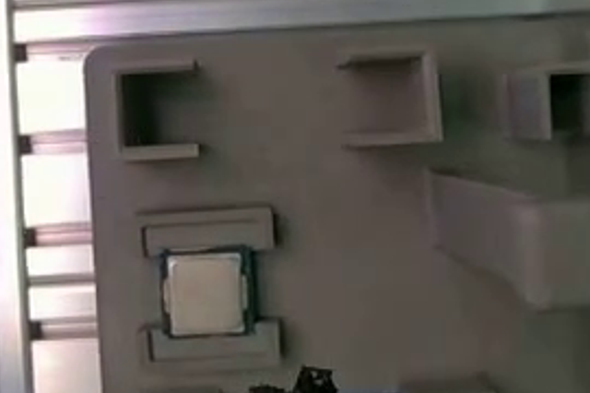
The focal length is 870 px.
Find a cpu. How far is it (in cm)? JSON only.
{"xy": [204, 293], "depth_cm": 35.3}
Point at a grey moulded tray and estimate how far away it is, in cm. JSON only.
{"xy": [324, 247], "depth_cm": 36.9}
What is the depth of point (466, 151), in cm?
37.2
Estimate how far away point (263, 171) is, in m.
0.37
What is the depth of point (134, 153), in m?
0.33
